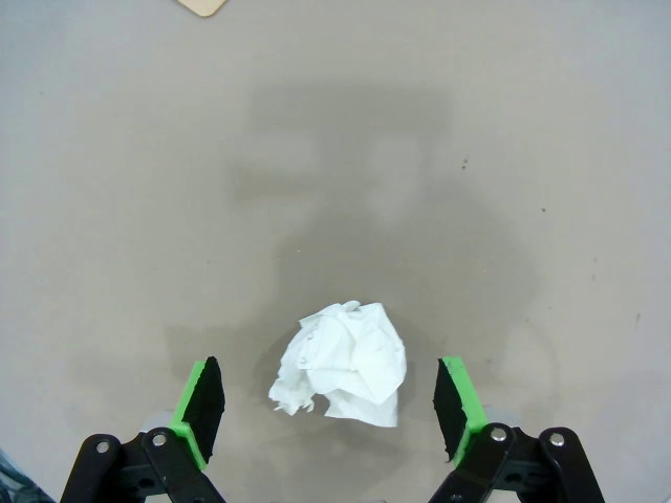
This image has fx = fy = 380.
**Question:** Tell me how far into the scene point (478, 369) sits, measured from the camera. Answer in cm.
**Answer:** About 15.9 cm.

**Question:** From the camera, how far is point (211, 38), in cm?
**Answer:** Around 13.4 cm.

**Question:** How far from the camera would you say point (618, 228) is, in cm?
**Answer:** Depth: 14.3 cm.

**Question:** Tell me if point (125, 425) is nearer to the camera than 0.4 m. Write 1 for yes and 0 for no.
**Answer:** 1

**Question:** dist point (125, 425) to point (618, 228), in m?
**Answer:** 0.273 m or so.

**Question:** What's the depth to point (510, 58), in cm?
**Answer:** Somewhere near 13.0 cm.

